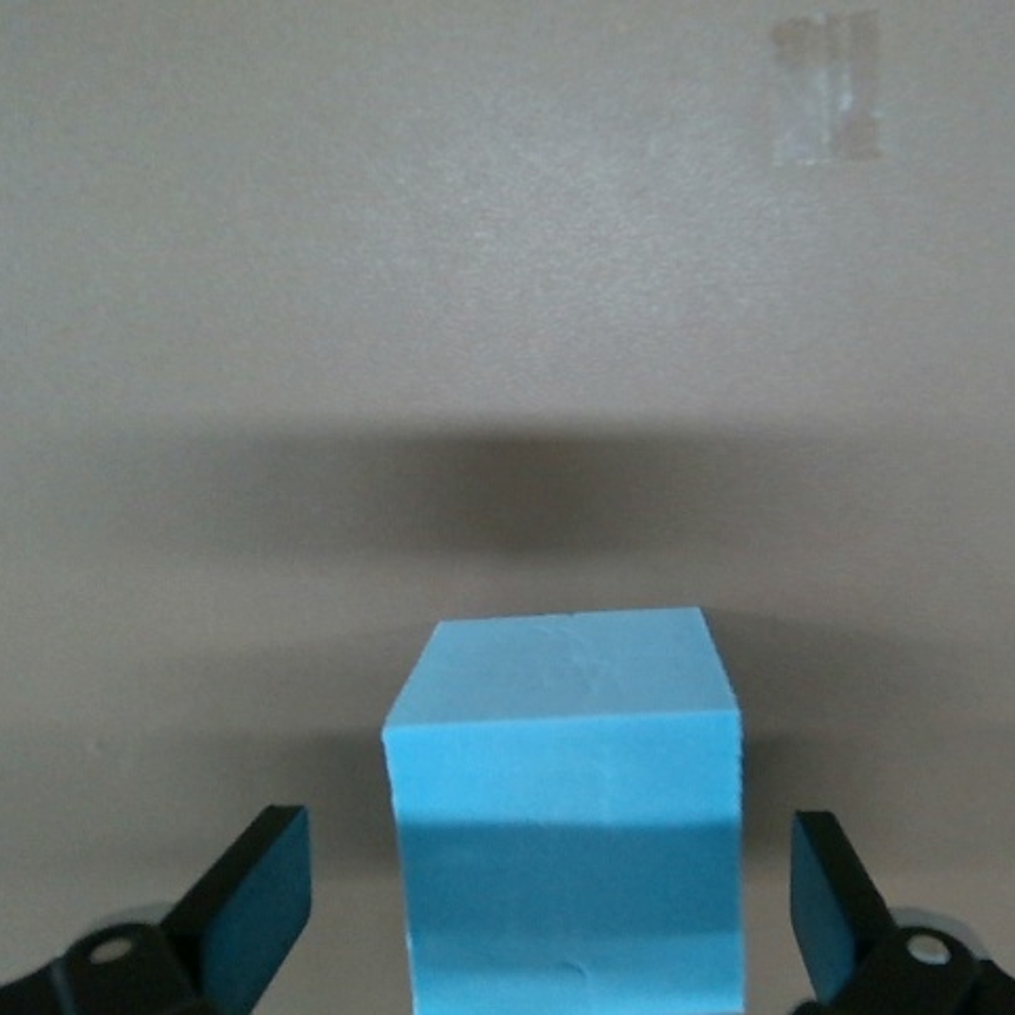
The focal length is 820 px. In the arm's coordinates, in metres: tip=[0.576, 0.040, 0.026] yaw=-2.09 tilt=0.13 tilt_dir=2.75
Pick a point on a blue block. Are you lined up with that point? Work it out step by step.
Blue block: pixel (563, 749)
Going straight down, the gripper lands at: (553, 826)
Offset right in the picture ≈ 0.004 m
Offset up in the picture ≈ 0.028 m
Picture right, in the arm's axes = (cos(yaw), sin(yaw)) = (cos(-2.09), sin(-2.09)) = (-0.496, -0.868)
Picture up, in the arm's axes = (-sin(yaw), cos(yaw)) = (0.868, -0.496)
Move = offset right × picture right + offset up × picture up = 0.004 × (-0.496, -0.868) + 0.028 × (0.868, -0.496) = (0.022, -0.017) m
New position = tip + move = (0.576, 0.040) + (0.022, -0.017) = (0.598, 0.023) m
Length of the move = √(0.022² + (-0.017)²) = 0.028 m
Lined up (within 0.02 m)? 0.028 ≥ 0.02, so no
